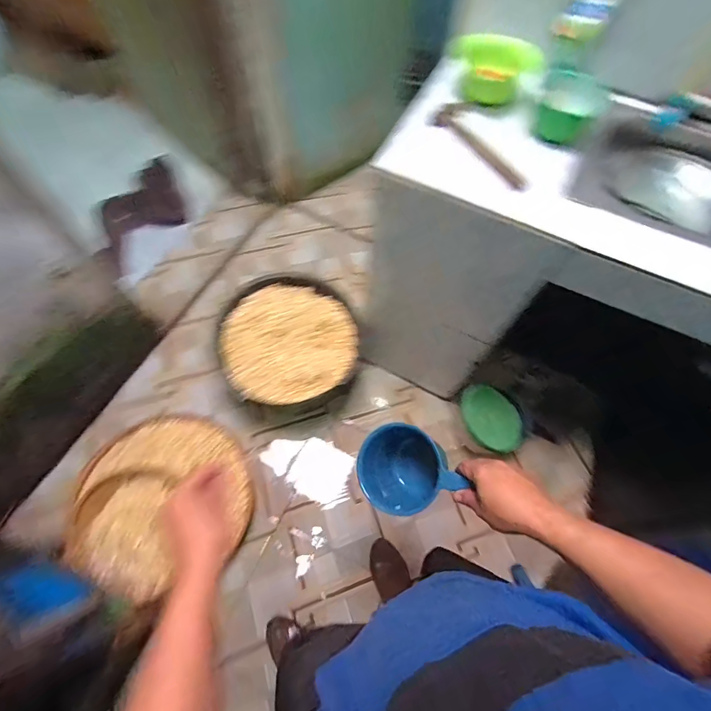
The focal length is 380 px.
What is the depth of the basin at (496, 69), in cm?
81.0
